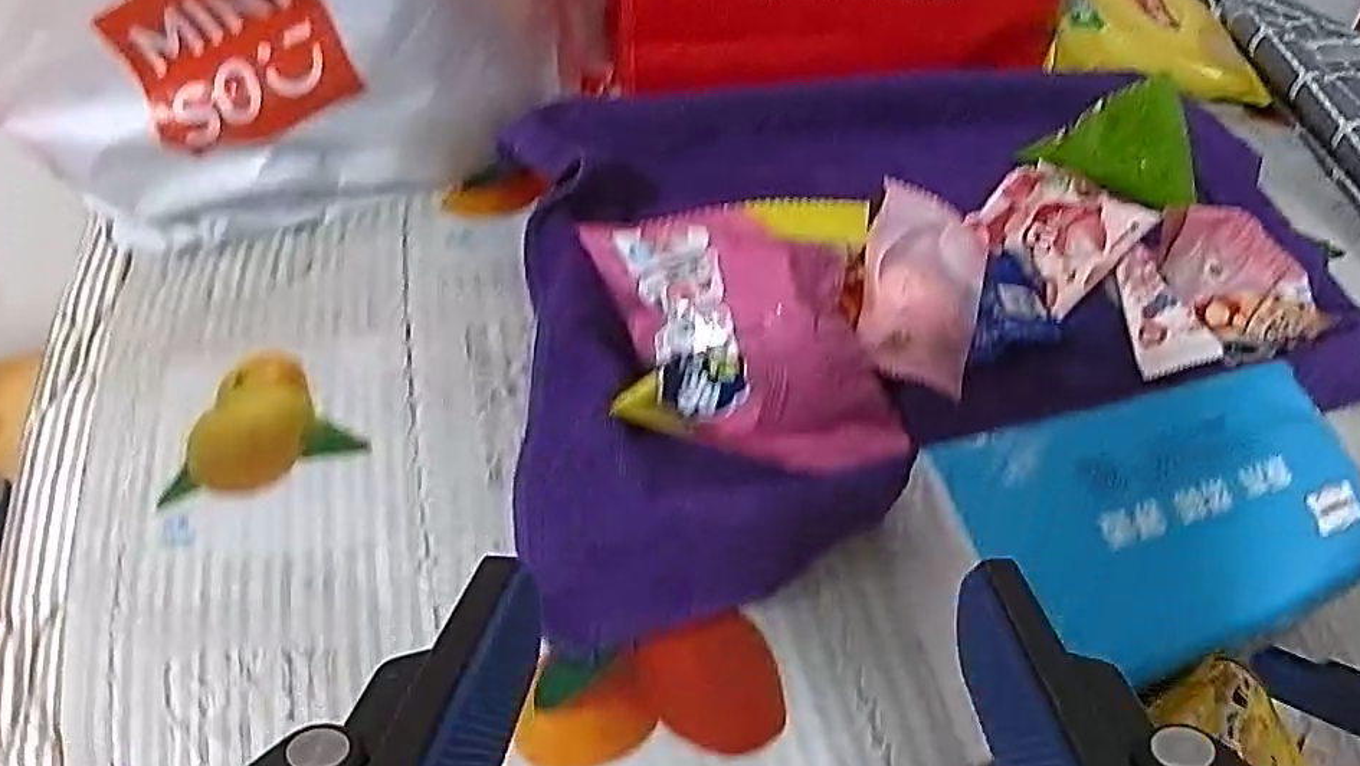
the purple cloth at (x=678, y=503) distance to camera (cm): 25
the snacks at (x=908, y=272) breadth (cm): 4
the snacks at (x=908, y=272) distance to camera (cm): 31
